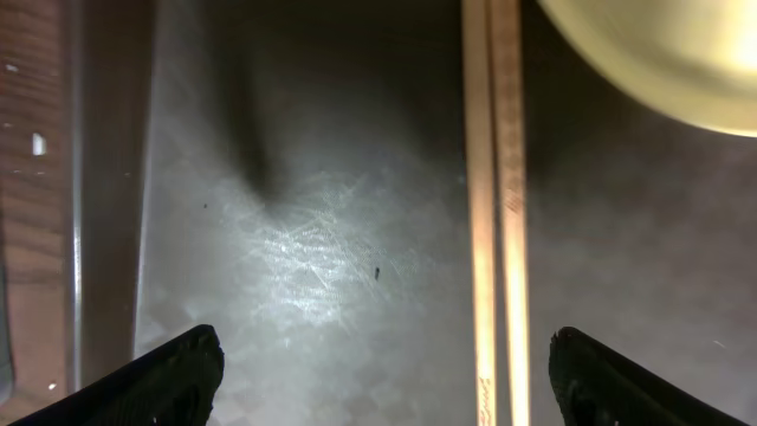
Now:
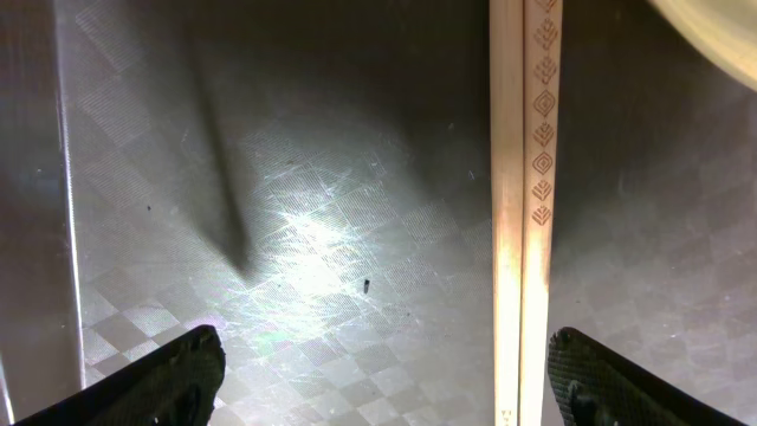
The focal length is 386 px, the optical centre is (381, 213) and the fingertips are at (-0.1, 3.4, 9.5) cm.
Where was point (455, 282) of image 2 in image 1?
[451, 271]
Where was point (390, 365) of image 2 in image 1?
[397, 347]
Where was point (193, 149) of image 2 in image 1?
[242, 158]
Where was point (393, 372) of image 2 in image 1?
[398, 354]
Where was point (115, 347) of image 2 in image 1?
[163, 327]
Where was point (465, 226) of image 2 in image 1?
[458, 221]
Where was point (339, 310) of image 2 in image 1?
[354, 295]
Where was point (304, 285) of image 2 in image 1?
[326, 272]
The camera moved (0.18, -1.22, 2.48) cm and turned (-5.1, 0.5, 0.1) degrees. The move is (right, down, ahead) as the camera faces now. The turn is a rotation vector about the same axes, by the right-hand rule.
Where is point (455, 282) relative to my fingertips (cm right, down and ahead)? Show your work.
Same point in image 1: (451, 271)
Lens distortion: small
Without the rotation = (451, 271) rotated by (5.1, -0.5, -0.1) degrees = (447, 236)
Disparity in y = 236 - 282 = -46 px
Pixels from centre = 236 - 213 = 23 px
Depth = (focal length * move down - pixels from centre * move ahead) / disparity = (386 * (-1.22) - 23 * 2.48) / (-46) = (-470.92 - 57.04) / (-46) = -527.96 / (-46) = 11.5 cm
Right of the camera = (x - centre x) * depth / focal length = (455 - 381) * 11.5 / 386 = 2.2 cm
Down from the camera = (y - centre y) * depth / focal length = (282 - 213) * 11.5 / 386 = 2.1 cm
From the fingertips = (right, down, depth) - fingertips = (2.2, 2.1, 11.5) - (-0.1, 3.4, 9.5) = (2.3, -1.3, 2.0) cm
Would closing now pinch that exact spot? no
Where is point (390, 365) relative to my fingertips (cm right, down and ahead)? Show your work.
Same point in image 1: (397, 347)
Lens distortion: small
Without the rotation = (397, 347) rotated by (5.1, -0.5, -0.1) degrees = (393, 309)
Disparity in y = 309 - 365 = -56 px
Pixels from centre = 309 - 213 = 96 px
Depth = (focal length * move down - pixels from centre * move ahead) / disparity = (386 * (-1.22) - 96 * 2.48) / (-56) = (-470.92 - 238.08) / (-56) = -709 / (-56) = 12.7 cm
Right of the camera = (x - centre x) * depth / focal length = (390 - 381) * 12.7 / 386 = 0.3 cm
Down from the camera = (y - centre y) * depth / focal length = (365 - 213) * 12.7 / 386 = 5.0 cm
From the fingertips = (right, down, depth) - fingertips = (0.3, 5.0, 12.7) - (-0.1, 3.4, 9.5) = (0.4, 1.6, 3.2) cm
Would closing now pinch that exact spot? no
